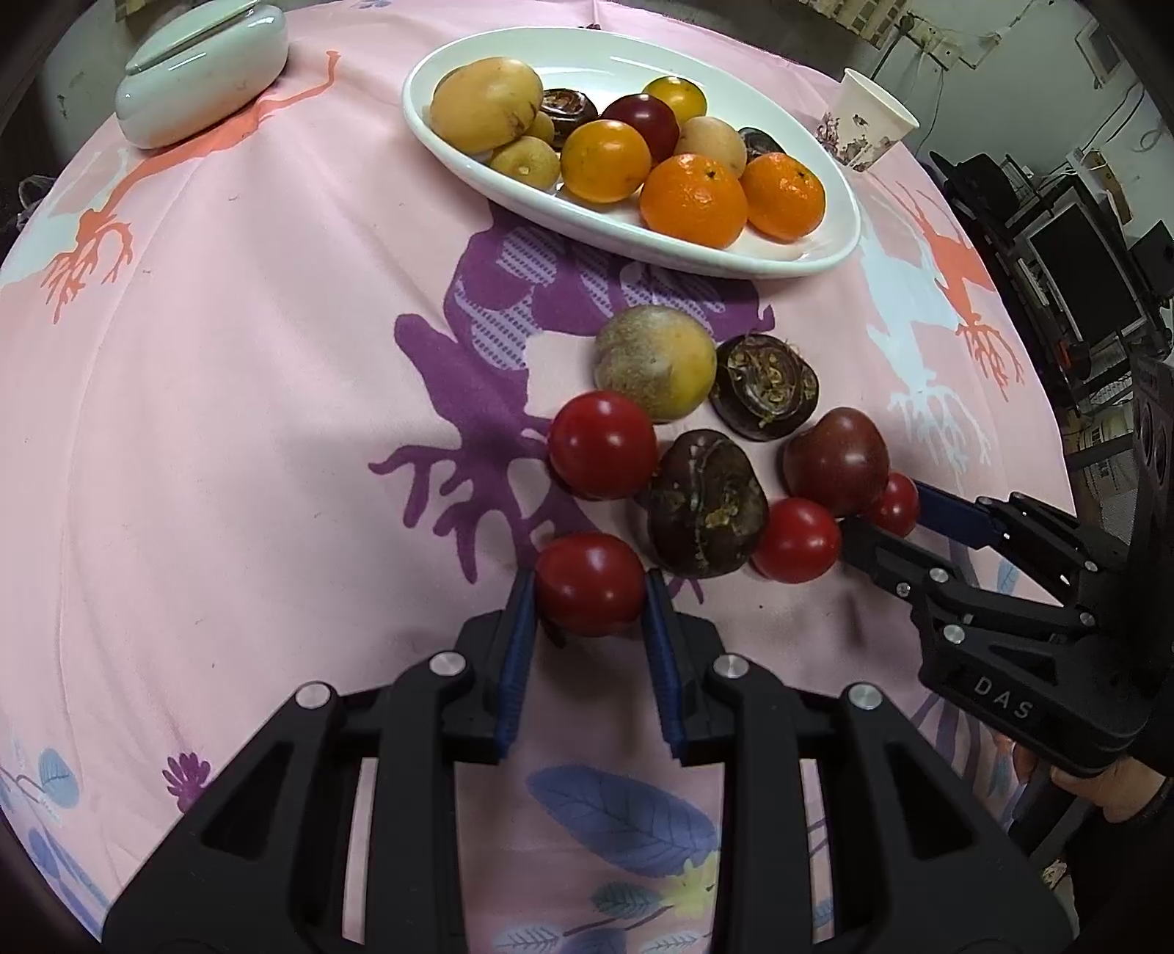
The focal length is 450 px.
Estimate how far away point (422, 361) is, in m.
0.133
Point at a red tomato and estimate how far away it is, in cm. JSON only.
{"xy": [591, 583], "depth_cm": 10.8}
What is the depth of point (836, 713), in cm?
6.3
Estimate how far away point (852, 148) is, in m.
0.241
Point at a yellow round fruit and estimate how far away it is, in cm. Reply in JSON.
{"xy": [654, 362], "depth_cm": 13.0}
